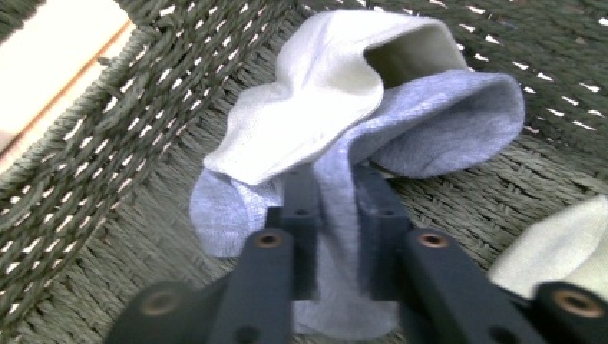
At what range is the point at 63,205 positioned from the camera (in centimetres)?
13.8

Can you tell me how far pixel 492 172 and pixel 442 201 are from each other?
29 mm

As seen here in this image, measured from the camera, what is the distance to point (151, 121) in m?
0.152

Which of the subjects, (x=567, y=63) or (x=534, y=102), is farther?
(x=534, y=102)

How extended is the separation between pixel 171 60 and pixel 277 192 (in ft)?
0.268

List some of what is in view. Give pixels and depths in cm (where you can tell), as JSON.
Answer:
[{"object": "white sock", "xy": [323, 92], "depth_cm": 10.7}, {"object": "grey sock", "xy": [430, 129]}]

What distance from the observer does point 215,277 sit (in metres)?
0.154

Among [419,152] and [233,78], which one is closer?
[419,152]

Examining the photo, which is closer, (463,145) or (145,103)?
(463,145)

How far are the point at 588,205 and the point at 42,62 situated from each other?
317mm

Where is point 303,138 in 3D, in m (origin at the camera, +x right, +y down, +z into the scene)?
(0.000, -0.011, 0.105)

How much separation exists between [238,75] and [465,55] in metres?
0.122

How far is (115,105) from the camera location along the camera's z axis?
13.0 cm

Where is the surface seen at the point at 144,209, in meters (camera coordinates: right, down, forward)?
(-0.087, 0.021, 0.170)

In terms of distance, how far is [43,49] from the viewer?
0.216 meters

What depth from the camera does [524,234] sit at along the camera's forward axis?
0.395ft

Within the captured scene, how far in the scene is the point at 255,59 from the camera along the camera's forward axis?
18.8 centimetres

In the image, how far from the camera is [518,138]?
6.05 inches
